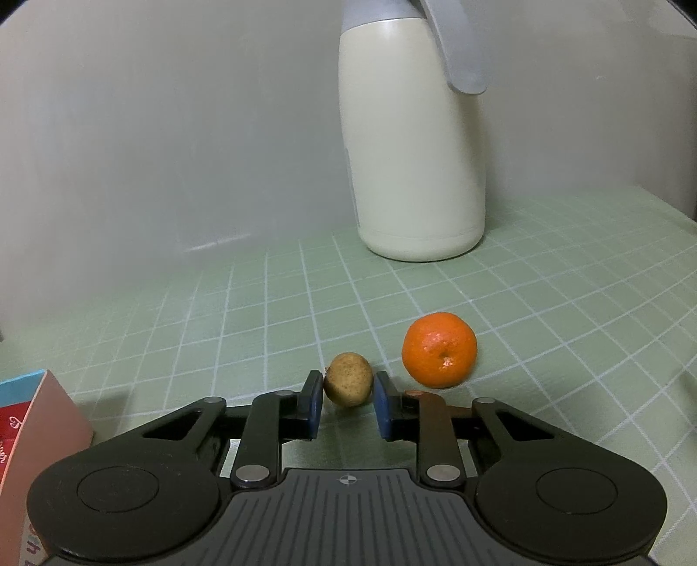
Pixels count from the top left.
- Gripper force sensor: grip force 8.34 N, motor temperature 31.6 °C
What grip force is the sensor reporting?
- 8.34 N
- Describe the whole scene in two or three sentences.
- A black two-fingered gripper reaches over a pale green surface with a white grid, with a small round brown item between its fingertips. A small orange citrus fruit sits just behind it to the right, and a cream jug with a grey handle stands further back against a plain grey background. Part of a pink box with red inside shows at the left edge.
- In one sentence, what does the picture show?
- It shows a gripper's view of a small brown round object between its jaws, with an orange fruit and a cream jug on a green gridded surface.
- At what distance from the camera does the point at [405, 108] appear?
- 7.8 in.
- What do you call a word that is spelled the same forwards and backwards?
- A word that reads the same in both directions is called a palindrome.
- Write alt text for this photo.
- A black robot gripper closes around a small brown ball-like item near an orange fruit and a cream jug.
